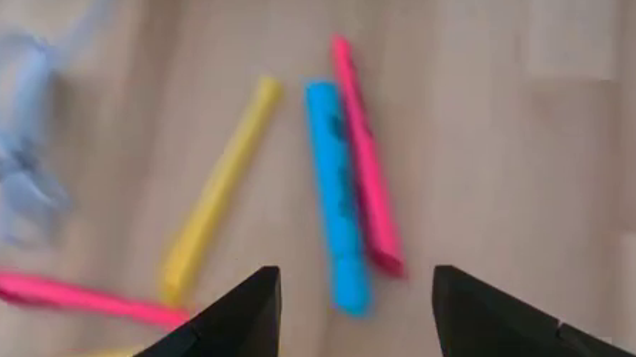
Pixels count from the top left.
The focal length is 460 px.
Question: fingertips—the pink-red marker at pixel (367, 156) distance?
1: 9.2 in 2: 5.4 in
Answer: 2

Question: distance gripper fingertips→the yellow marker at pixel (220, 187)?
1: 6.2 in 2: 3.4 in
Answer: 1

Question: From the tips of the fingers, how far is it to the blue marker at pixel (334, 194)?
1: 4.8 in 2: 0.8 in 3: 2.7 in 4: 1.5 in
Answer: 1

